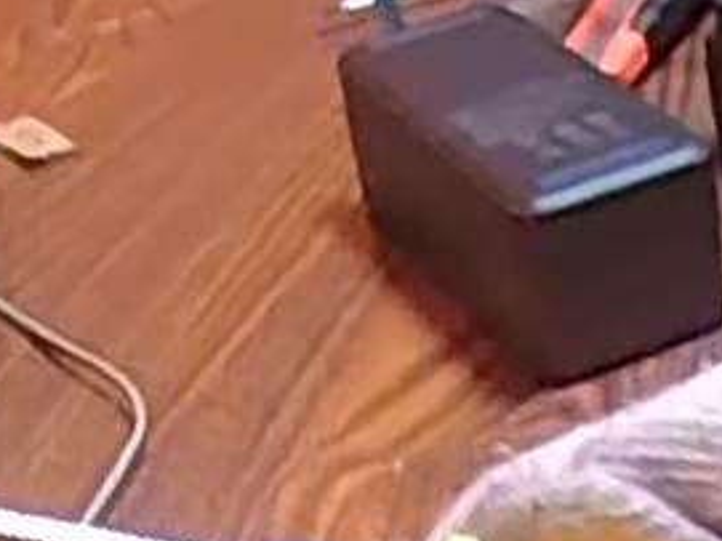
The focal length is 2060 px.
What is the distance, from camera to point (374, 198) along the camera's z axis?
1.953 feet

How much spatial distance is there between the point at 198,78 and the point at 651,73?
0.164 meters

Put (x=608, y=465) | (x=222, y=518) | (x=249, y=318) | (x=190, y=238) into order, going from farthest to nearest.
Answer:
(x=190, y=238) > (x=249, y=318) > (x=222, y=518) > (x=608, y=465)

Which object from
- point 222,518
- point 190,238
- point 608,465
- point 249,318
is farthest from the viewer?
point 190,238

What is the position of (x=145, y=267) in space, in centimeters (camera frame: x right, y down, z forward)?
(-6.0, -0.1, 59.3)

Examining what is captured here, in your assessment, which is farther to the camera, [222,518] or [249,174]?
[249,174]

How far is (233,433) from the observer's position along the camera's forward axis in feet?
1.664

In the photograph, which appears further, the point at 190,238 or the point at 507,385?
the point at 190,238

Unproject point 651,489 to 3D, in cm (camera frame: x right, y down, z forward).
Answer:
(3.9, 2.9, 27.5)

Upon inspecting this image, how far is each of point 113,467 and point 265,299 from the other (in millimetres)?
74

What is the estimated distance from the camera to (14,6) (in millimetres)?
868

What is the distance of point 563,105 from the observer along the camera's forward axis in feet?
1.673

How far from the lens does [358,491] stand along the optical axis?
1.560 ft

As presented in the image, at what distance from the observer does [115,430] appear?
518 mm

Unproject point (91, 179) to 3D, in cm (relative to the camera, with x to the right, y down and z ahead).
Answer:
(-8.3, -2.8, 65.3)

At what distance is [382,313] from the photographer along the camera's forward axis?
0.548m

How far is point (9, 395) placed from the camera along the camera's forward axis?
0.548 m

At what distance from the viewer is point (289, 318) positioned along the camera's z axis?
55.0 centimetres

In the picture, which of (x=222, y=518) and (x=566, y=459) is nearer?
(x=566, y=459)

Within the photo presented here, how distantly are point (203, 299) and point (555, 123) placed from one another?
0.391ft

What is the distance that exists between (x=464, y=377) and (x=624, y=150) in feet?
0.227

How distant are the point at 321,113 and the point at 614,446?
15.64 inches

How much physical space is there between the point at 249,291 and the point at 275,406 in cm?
5.9
